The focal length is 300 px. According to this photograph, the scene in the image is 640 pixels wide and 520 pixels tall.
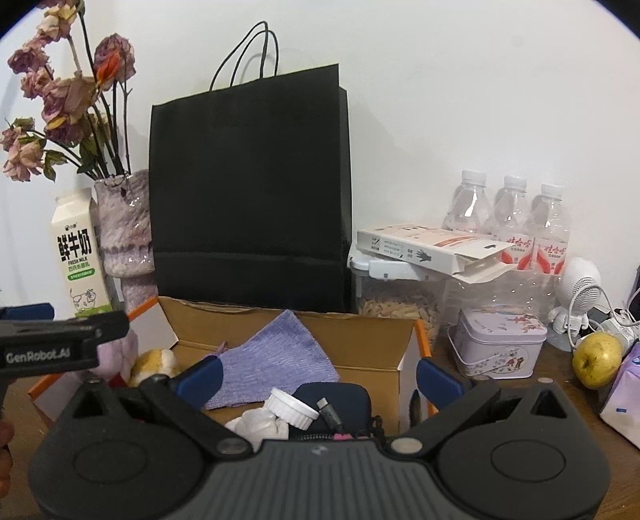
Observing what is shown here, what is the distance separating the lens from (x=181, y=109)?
282mm

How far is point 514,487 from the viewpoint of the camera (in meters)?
0.036

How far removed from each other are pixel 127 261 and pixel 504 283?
514 millimetres

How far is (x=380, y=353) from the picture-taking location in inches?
12.51

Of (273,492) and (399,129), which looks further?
(399,129)

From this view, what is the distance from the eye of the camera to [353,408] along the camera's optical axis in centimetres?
23.9

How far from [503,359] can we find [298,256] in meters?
0.258

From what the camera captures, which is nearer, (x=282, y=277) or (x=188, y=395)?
(x=188, y=395)

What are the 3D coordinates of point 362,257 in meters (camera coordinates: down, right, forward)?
(-0.033, 0.044, 0.314)

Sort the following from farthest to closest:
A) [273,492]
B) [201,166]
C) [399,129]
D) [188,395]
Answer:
[399,129] → [201,166] → [188,395] → [273,492]

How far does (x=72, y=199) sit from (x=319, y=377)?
452 mm

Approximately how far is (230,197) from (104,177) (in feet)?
0.705

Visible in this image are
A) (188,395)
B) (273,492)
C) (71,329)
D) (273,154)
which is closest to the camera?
(273,492)

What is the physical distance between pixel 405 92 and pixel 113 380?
45.3 centimetres

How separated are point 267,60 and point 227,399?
44.7 cm

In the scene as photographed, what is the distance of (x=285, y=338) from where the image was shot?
12.77 inches

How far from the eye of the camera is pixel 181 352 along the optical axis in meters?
0.358

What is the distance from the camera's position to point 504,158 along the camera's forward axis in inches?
12.74

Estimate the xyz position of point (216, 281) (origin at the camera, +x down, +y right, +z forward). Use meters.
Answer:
(-0.008, -0.127, 0.345)

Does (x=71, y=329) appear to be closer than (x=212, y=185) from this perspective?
Yes

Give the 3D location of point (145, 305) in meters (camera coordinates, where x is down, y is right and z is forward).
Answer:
(0.022, -0.223, 0.331)

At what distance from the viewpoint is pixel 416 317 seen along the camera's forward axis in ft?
1.029

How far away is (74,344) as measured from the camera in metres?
0.116
